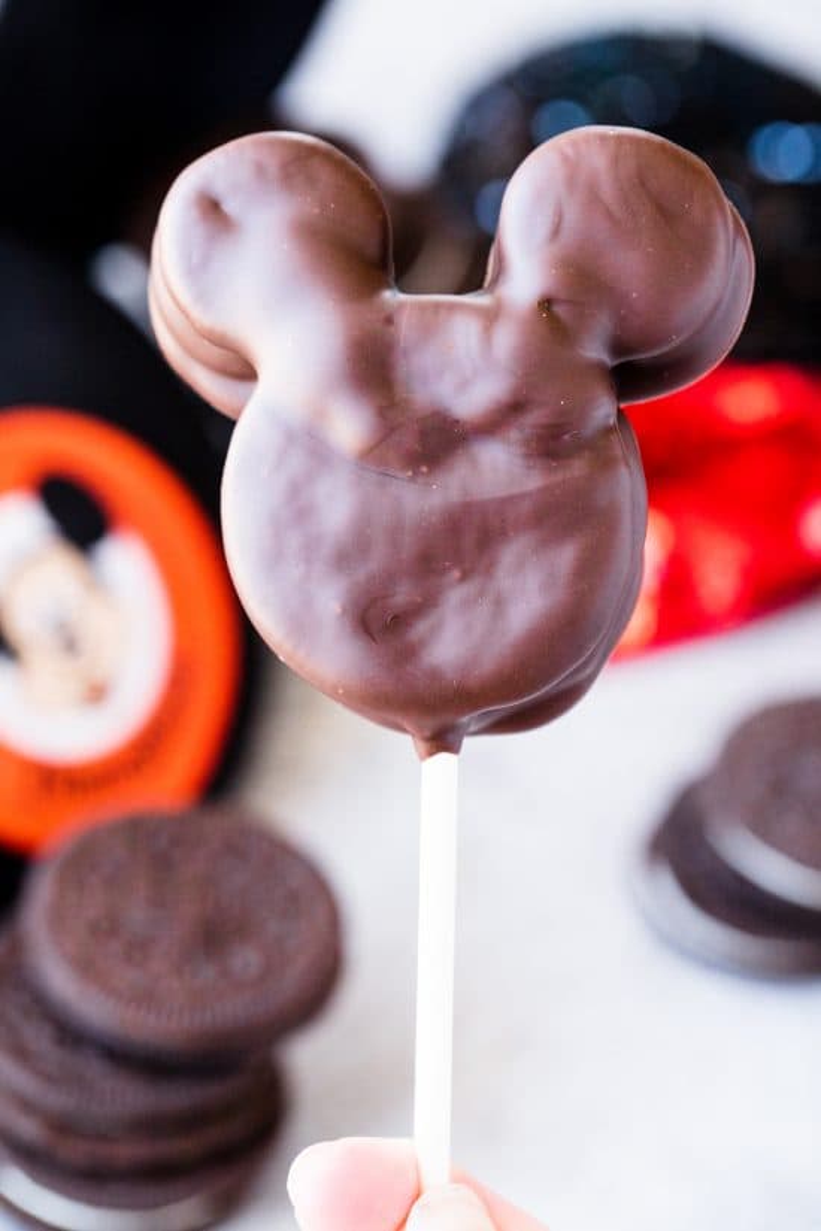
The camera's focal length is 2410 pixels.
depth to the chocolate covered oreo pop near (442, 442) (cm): 26
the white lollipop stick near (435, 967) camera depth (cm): 26
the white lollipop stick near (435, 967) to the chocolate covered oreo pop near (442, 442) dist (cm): 6
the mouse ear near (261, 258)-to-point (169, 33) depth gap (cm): 25
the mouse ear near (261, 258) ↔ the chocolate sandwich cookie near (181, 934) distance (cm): 17
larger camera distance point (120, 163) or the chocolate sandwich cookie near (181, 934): point (120, 163)
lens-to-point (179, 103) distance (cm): 52
